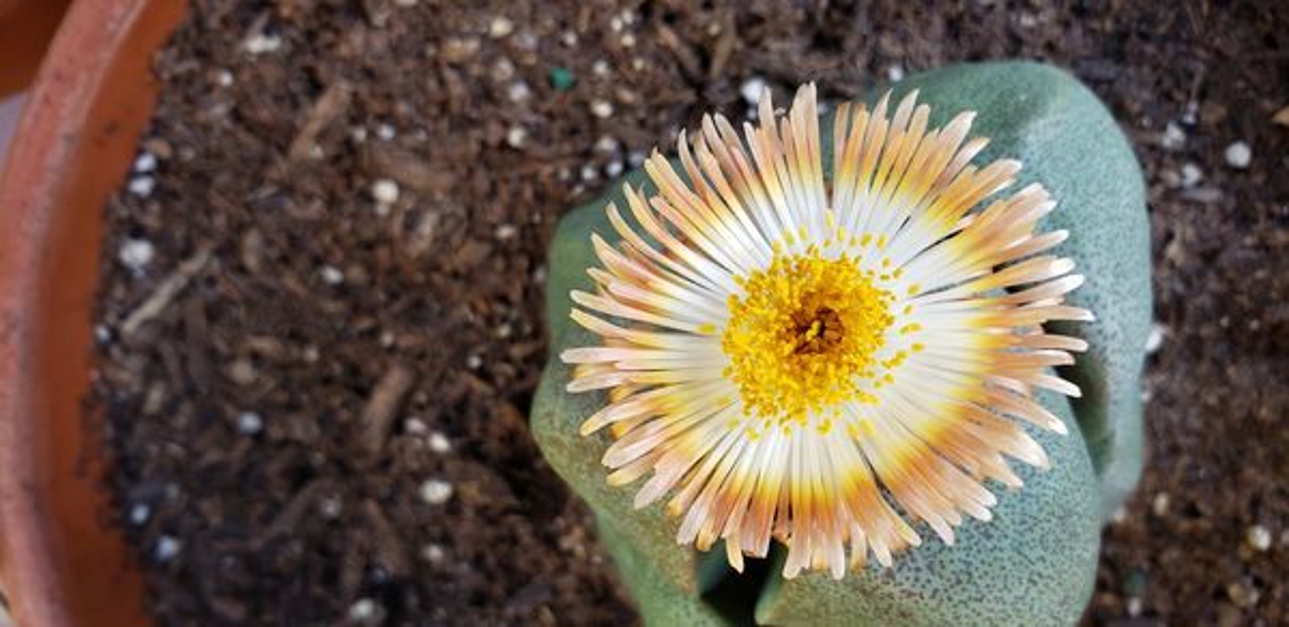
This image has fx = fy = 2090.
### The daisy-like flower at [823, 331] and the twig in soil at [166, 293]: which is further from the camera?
The twig in soil.

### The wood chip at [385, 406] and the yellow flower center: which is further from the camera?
The wood chip.

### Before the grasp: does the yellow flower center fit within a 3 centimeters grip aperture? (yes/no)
Yes.

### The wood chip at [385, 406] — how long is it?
1.4 centimeters.

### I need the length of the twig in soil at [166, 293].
1.8 centimeters.

